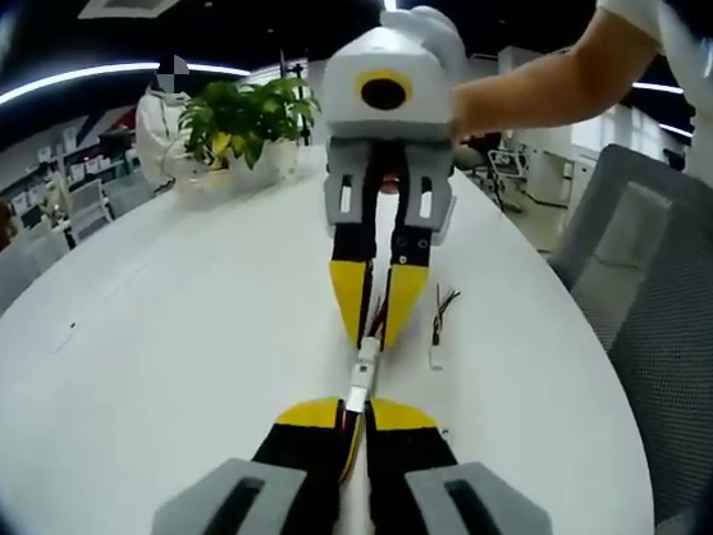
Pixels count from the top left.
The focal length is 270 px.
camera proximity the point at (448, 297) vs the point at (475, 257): point at (448, 297)
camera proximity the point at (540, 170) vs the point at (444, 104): point at (444, 104)
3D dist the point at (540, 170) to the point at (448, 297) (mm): 3464
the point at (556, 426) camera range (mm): 111
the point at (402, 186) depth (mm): 163
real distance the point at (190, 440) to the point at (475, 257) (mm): 320
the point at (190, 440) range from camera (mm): 122
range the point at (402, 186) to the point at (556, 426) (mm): 184
